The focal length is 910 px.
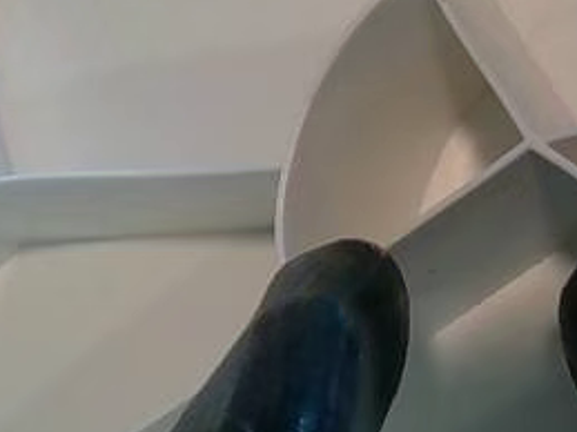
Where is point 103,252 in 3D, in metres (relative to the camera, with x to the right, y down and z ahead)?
(-0.033, 0.007, 0.173)

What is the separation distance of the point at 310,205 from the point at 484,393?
0.034 meters

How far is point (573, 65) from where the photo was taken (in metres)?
0.123

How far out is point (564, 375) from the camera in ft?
0.354

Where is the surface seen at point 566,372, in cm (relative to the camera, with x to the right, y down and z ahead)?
(3.4, 1.9, 10.8)

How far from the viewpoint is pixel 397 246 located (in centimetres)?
11.3

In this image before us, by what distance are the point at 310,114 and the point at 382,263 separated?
38 millimetres

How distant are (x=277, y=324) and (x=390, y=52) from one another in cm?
6.3

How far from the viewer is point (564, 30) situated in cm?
12.6

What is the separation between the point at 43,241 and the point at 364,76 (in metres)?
0.082

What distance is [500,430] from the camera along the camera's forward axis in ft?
0.360

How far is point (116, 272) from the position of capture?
0.171 metres

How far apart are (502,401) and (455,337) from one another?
0.011 metres

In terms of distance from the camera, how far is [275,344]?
7.6 cm

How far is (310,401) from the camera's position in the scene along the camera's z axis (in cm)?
7.0

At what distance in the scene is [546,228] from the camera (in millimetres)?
111

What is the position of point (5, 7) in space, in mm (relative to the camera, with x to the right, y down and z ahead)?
(-68, -51, 228)
